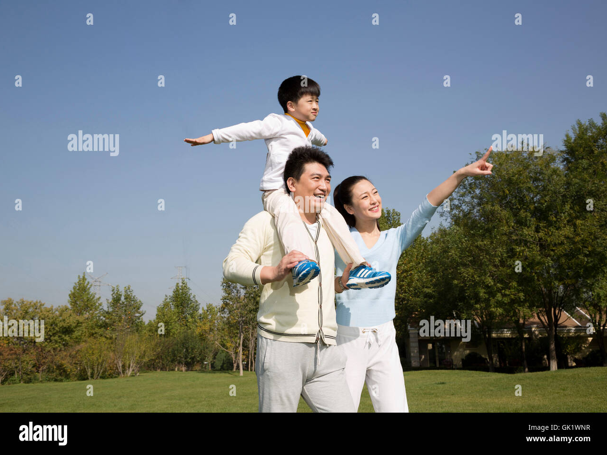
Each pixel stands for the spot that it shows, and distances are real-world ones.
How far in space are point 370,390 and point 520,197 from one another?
96.7ft

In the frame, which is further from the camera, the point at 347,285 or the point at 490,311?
the point at 490,311

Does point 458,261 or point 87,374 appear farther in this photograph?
point 87,374

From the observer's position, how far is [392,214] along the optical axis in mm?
43885

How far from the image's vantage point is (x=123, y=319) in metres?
58.3

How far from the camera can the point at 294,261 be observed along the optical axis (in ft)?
8.14

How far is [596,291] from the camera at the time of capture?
26.8m

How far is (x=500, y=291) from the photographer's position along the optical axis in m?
28.9

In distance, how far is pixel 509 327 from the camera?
40.0 metres

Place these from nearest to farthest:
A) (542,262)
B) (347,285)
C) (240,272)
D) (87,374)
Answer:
(240,272) → (347,285) → (542,262) → (87,374)

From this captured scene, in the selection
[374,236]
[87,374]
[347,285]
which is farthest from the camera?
[87,374]

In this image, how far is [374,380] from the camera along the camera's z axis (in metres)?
3.71

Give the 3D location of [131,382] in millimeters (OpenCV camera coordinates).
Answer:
(-13324, 11982, 36753)

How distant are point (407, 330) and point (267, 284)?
4570 cm

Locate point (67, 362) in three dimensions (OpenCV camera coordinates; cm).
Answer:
(-2143, 1227, 4324)

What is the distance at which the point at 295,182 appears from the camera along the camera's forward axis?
3.21m

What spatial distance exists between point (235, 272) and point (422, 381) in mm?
26278

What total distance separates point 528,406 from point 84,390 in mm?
26340

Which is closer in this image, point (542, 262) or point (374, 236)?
point (374, 236)

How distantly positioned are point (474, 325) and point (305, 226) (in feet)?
134

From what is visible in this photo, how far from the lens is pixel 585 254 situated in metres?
26.9

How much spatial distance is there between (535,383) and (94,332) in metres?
47.3

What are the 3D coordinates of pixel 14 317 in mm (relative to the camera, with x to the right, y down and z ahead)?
(-26919, 8418, 44382)
